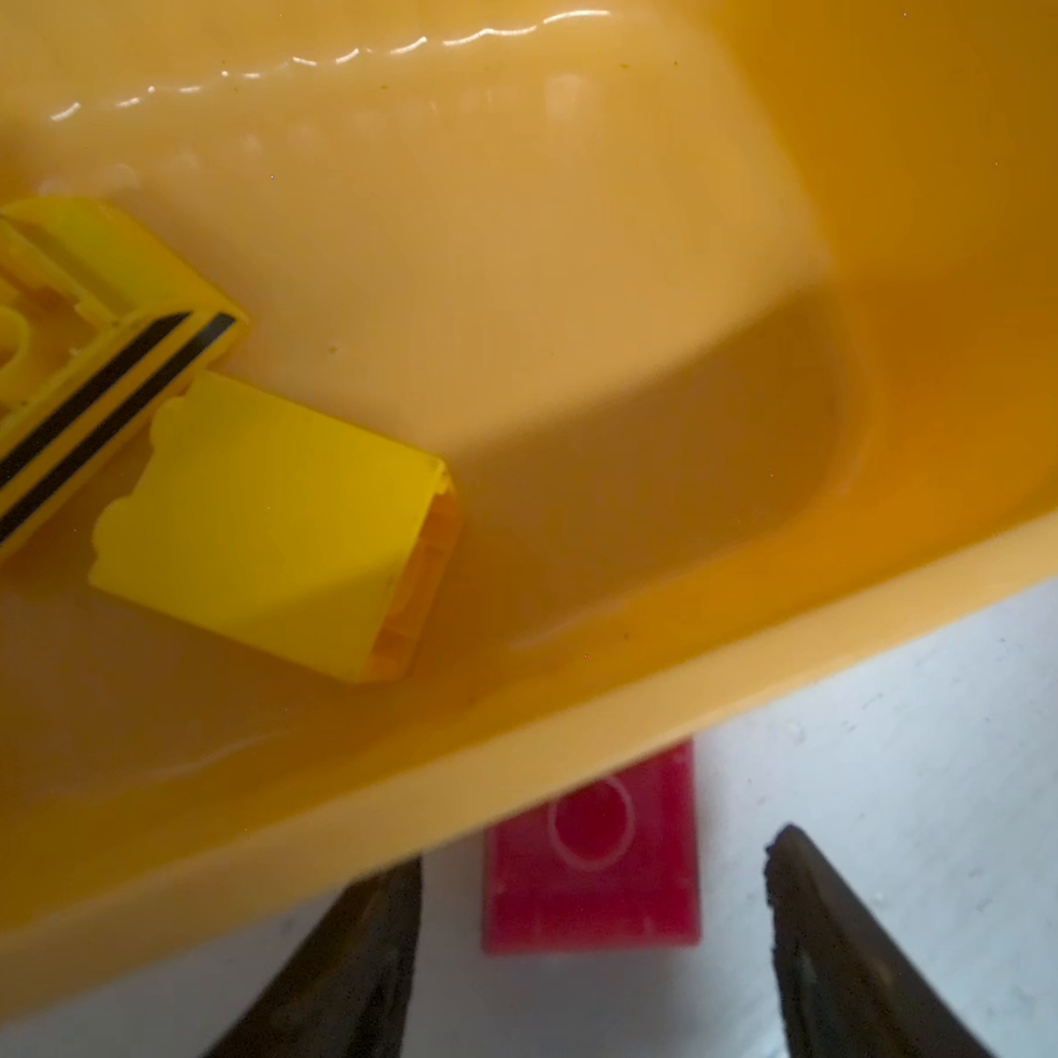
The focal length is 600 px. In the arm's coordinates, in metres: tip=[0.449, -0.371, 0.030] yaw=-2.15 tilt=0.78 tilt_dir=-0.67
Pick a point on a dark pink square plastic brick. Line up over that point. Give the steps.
Dark pink square plastic brick: at (592, 860)
Going straight down, the gripper lands at: (588, 859)
Gap right in the image: about -0.001 m
Gap up in the image: about 0.001 m
Image right, in the arm's axes = (cos(yaw), sin(yaw)) = (cos(-2.15), sin(-2.15)) = (-0.547, -0.837)
Image up, in the arm's axes = (-sin(yaw), cos(yaw)) = (0.837, -0.547)
Move = gap right * image right + gap up * image up = -0.001 * (-0.547, -0.837) + 0.001 * (0.837, -0.547) = (0.001, 0.000) m
Goal = tip + move = (0.449, -0.371) + (0.001, 0.000) = (0.450, -0.371) m
Distance to move = sqrt(0.001^2 + 0.000^2) = 0.001 m
Already lined up (within 0.02 m)? 0.001 < 0.02, so yes
